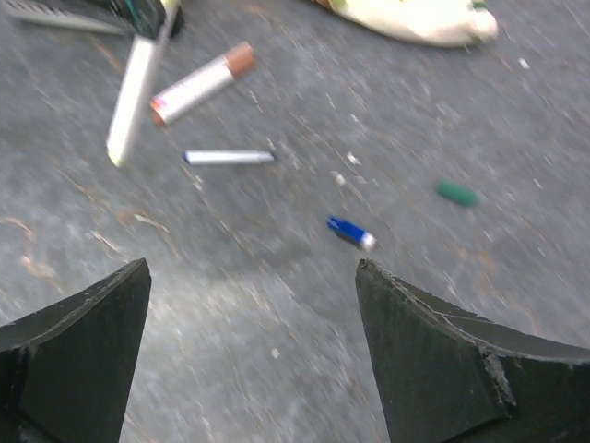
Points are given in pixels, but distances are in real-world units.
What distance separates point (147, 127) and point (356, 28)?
9.75 inches

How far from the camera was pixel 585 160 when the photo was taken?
365 millimetres

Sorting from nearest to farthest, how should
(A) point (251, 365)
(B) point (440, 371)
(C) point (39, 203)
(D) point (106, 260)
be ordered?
(B) point (440, 371) → (A) point (251, 365) → (D) point (106, 260) → (C) point (39, 203)

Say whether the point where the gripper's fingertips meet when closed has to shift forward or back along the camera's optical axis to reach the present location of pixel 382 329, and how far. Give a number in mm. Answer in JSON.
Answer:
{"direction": "back", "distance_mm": 25}

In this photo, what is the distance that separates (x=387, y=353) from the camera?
0.118 meters

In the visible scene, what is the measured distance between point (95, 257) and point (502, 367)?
13.23 inches

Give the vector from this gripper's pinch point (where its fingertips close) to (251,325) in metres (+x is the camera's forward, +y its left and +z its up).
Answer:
(0.158, 0.018, -0.063)

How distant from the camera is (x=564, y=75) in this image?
1.331ft

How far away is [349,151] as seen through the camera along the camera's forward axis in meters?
0.372

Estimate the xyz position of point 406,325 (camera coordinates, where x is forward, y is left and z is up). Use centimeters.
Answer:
(10.3, -2.8, -2.6)

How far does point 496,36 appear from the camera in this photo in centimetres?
42.9

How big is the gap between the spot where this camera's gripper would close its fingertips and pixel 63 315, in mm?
72

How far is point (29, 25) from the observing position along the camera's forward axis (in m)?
0.457

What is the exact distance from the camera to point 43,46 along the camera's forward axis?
440mm

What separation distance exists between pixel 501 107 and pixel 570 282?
0.169 meters

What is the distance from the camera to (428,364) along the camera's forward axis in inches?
3.56

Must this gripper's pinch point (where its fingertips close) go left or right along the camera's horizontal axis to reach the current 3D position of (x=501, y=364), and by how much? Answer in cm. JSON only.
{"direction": "right", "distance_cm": 4.8}

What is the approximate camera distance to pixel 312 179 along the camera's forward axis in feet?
1.182

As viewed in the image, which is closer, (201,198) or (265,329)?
(265,329)

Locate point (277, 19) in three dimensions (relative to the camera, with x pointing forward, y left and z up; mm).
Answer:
(448, 21, 227)

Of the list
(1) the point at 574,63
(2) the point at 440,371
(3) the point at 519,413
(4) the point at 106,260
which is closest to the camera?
(3) the point at 519,413

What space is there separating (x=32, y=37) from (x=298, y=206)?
39.2 centimetres

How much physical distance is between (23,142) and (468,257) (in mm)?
434

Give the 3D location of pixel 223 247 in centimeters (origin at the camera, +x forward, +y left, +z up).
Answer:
(33.4, 6.1, -2.2)

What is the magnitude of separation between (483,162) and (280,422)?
274 mm

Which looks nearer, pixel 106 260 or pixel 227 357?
pixel 227 357
